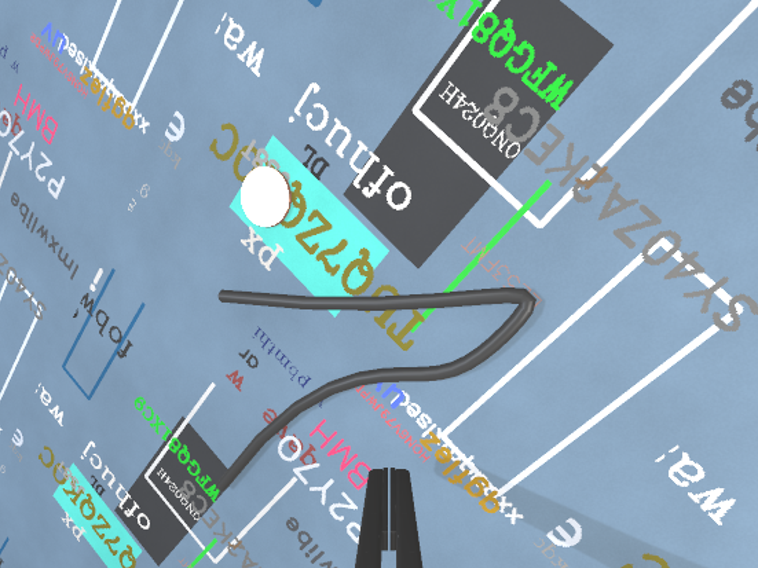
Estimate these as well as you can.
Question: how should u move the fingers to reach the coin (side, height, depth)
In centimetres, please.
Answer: 5.1 cm left, 9.5 cm up and 6.0 cm forward to reach the coin.

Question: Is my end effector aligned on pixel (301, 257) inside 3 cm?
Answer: no

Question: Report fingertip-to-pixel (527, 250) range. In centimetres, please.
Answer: Something like 9.5 cm.

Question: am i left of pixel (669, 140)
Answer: yes

